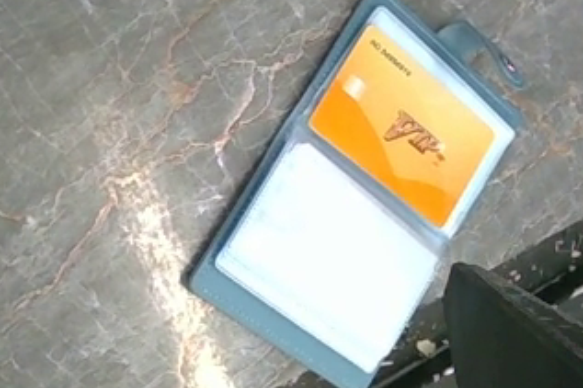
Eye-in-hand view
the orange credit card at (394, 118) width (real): 2.2 inches
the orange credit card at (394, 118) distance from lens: 13.9 inches
